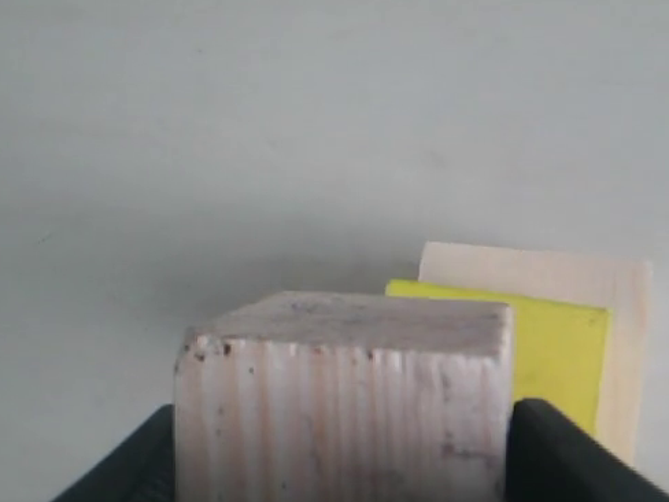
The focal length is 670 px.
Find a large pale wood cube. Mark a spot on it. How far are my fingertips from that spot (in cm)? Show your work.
Where the fingertips would meet: at (353, 454), depth ≈ 12.0 cm
Large pale wood cube: at (342, 420), depth ≈ 9.9 cm
Ahead = object depth - fingertip depth = 9.9 - 12.0 = -2.1 cm
Right of the fingertips ≈ -0.2 cm
Down from the fingertips ≈ -1.1 cm
Distance = √(ahead² + right² + down²) = √((-2.1)² + (-0.2)² + (-1.1)²) = 2.4 cm
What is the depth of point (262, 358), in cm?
10.1
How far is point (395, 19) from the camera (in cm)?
36.4
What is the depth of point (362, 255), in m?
0.35
